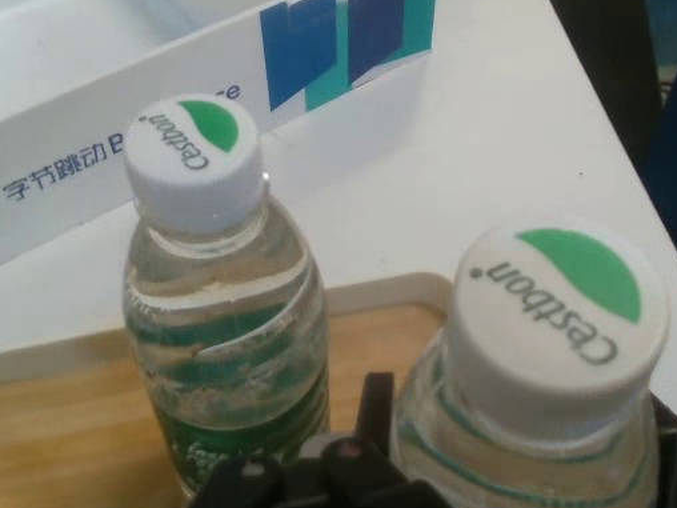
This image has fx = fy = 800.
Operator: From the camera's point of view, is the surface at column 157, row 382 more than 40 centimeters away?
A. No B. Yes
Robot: A
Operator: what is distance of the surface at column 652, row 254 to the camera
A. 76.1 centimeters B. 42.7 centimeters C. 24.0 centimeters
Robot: B
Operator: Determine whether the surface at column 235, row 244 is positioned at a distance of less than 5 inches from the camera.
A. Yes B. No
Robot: B
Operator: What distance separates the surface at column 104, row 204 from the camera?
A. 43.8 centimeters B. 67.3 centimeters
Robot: A
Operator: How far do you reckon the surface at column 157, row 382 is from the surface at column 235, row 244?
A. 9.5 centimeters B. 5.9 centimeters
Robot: B
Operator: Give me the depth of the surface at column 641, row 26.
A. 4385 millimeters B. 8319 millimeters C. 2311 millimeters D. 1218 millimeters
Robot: D
